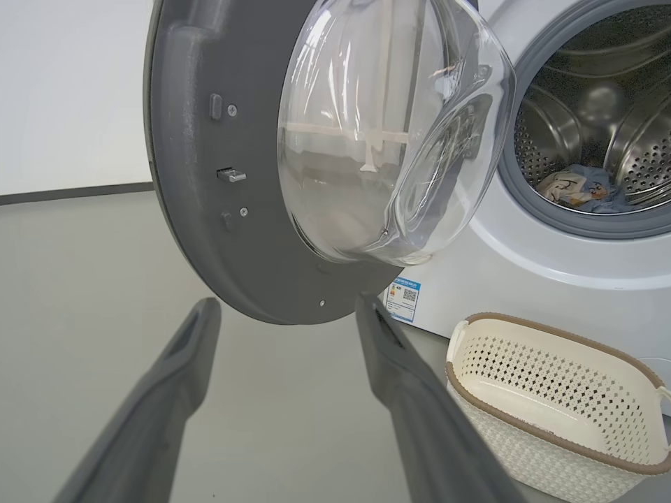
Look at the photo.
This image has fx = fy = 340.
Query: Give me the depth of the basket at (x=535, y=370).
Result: The basket at (x=535, y=370) sits about 24.4 inches away.
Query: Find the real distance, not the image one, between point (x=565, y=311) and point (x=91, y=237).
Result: roughly 49.3 inches
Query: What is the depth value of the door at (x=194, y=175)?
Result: I'd estimate 8.3 inches.
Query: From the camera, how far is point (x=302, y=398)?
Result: Estimated at 23.5 inches.
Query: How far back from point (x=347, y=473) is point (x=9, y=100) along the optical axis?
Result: About 21.7 inches further away.
